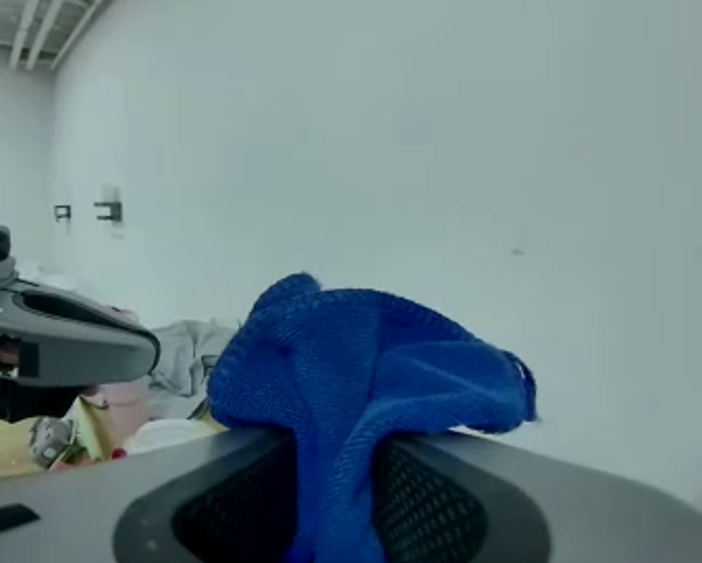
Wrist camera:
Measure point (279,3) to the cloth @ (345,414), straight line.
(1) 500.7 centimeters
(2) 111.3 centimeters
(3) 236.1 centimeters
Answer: 2
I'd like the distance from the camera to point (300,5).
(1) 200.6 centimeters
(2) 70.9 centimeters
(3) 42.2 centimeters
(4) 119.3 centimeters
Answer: 2
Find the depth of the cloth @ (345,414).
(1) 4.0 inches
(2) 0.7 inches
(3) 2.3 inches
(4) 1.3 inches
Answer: 1
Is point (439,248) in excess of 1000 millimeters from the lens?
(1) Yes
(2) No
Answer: 2
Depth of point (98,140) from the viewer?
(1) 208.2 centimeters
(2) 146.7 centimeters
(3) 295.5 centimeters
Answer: 2
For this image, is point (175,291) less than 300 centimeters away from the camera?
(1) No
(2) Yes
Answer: 2
